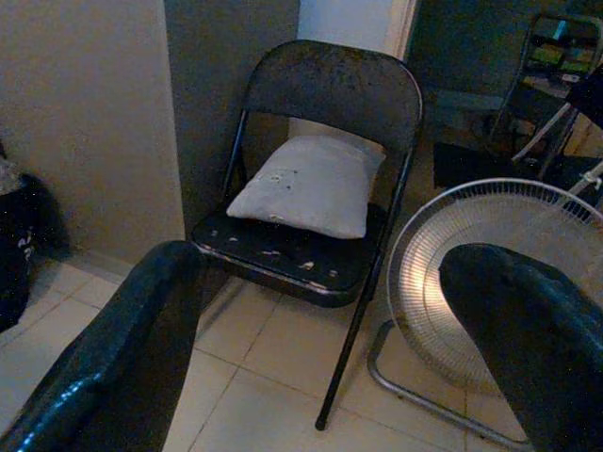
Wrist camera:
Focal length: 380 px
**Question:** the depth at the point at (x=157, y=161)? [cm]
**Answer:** Approximately 84.0 centimetres

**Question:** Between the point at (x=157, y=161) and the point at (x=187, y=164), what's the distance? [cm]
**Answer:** Approximately 7.3 centimetres

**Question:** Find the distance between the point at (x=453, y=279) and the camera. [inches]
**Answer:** Approximately 3.8 inches

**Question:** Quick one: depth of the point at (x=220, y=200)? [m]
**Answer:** Approximately 0.932 metres

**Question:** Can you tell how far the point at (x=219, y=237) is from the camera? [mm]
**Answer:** Approximately 787 millimetres

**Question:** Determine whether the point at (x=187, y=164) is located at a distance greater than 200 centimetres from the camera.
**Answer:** No

